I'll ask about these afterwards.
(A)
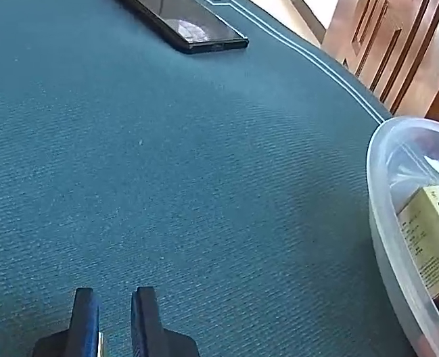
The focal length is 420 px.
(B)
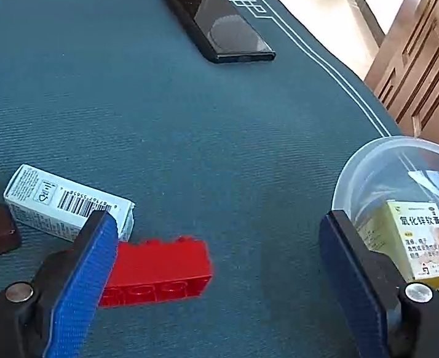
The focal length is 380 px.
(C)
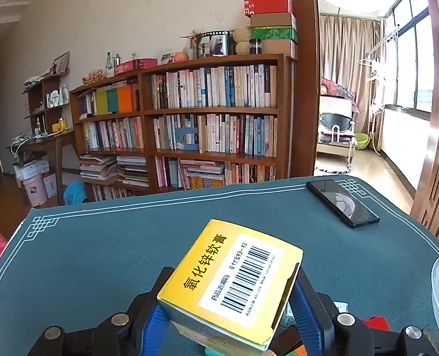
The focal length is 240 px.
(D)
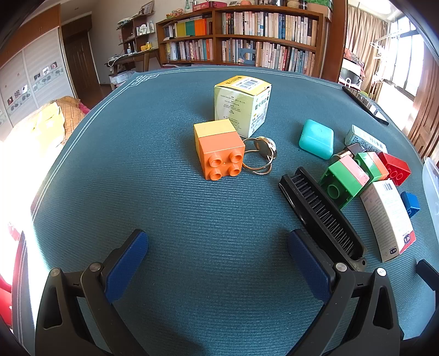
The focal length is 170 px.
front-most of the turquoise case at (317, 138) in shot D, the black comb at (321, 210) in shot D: the black comb
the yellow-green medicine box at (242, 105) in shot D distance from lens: 143 mm
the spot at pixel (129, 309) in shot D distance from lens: 76 mm
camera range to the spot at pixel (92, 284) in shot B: 96 mm
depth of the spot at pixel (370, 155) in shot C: 3618 mm
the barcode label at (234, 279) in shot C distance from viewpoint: 81 mm
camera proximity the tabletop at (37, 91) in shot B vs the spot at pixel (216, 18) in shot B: the tabletop at (37, 91) in shot B
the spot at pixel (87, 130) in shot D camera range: 209 mm
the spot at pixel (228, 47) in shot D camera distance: 1029 mm
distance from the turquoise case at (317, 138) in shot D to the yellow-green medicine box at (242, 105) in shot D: 86 mm
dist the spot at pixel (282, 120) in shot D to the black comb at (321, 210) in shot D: 134 mm
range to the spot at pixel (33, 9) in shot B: 313 mm
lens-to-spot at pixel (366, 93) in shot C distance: 3850 mm
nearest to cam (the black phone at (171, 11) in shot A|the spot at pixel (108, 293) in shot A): the spot at pixel (108, 293) in shot A
